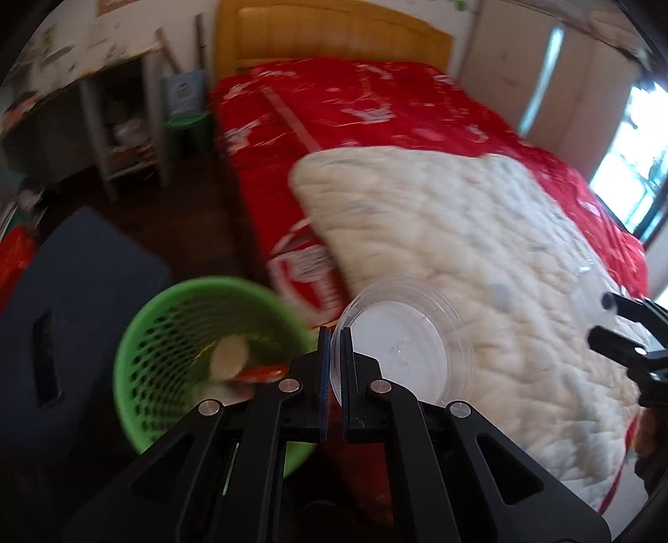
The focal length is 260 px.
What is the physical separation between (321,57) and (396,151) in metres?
1.170

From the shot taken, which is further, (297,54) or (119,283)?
(297,54)

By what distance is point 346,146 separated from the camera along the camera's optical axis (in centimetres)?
47.0

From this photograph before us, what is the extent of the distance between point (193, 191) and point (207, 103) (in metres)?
0.586

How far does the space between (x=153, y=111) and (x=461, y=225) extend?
1359 millimetres

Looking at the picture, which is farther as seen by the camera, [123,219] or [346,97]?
[123,219]

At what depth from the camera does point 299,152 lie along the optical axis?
0.485 metres

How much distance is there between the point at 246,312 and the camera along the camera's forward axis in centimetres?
35.0

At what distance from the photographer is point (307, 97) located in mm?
680

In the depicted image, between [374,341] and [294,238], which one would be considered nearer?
[374,341]

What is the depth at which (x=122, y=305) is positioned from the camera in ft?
0.919

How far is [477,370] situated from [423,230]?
0.590 feet

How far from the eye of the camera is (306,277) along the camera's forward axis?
0.344 meters

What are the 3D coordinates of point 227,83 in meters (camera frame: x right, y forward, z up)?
(-0.555, 0.979, 0.955)

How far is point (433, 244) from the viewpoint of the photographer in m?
0.292

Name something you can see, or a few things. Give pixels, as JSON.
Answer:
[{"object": "round clear plastic lid", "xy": [407, 339]}, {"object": "wardrobe", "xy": [537, 72]}, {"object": "dark blue stool", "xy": [75, 313]}, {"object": "green mesh waste basket", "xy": [167, 333]}]

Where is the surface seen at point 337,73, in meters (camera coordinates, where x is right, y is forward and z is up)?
(0.007, 1.009, 0.972)

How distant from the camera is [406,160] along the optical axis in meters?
0.442
